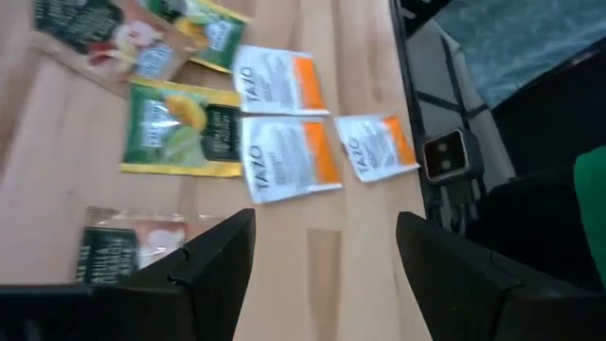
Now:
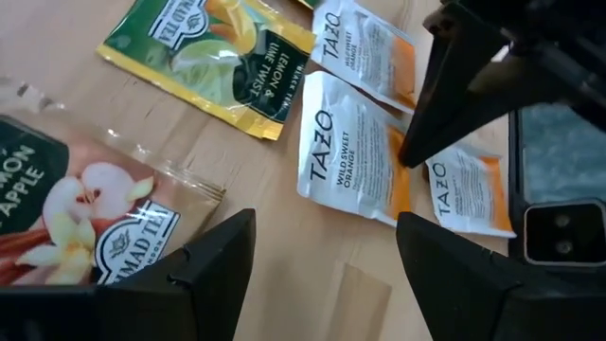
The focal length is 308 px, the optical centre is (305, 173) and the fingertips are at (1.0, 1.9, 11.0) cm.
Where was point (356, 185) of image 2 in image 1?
[290, 179]
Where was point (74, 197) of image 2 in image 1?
[149, 255]
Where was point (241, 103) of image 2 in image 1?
[212, 160]
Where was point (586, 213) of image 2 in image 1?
[453, 138]
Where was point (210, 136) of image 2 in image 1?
[202, 189]
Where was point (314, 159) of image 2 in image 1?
[257, 179]
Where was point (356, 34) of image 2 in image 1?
[266, 73]
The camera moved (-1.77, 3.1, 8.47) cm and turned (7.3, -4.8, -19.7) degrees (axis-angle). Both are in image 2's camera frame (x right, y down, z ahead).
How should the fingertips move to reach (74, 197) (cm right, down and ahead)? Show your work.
In image 1: (149, 255)
Lens distortion: small
With the camera's turn undone = (149, 255) rotated by (-7.3, 4.8, 19.7) degrees = (151, 240)
Parallax in x = 151 − 74 = 77 px
Pixels from centre = 151 − 305 = -154 px
Depth = (focal length × move right − pixels from centre × move ahead) / parallax = (308 × (-1.77) − (-154) × 8.47) / 77 = (-545.16 − (-1304.38)) / 77 = 759.22 / 77 = 9.9 cm
Right of the camera = (x − centre x) × depth / focal length = (74 − 305) × 9.9 / 308 = -7.4 cm
Down from the camera = (y − centre y) × depth / focal length = (197 − 173) × 9.9 / 308 = 0.8 cm
Offset = (right, down, depth) − fingertips = (-7.4, 0.8, 9.9) − (1.0, 1.9, 11.0) = (-8.4, -1.1, -1.1) cm
Would the fingertips close on that exact spot? no
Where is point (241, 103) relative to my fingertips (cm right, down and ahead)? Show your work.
In image 1: (212, 160)
Lens distortion: small
With the camera's turn undone = (212, 160) rotated by (-7.3, 4.8, 19.7) degrees = (242, 173)
Parallax in y = 173 − 103 = 70 px
Pixels from centre = 173 − 173 = 0 px
Depth = (focal length × move down − pixels from centre × move ahead) / parallax = (308 × 3.1 − 0 × 8.47) / 70 = (954.8 − 0) / 70 = 954.8 / 70 = 13.6 cm
Right of the camera = (x − centre x) × depth / focal length = (241 − 305) × 13.6 / 308 = -2.8 cm
Down from the camera = (y − centre y) × depth / focal length = (103 − 173) × 13.6 / 308 = -3.1 cm
Offset = (right, down, depth) − fingertips = (-2.8, -3.1, 13.6) − (1.0, 1.9, 11.0) = (-3.8, -5.0, 2.6) cm
Would the fingertips close on that exact spot? no
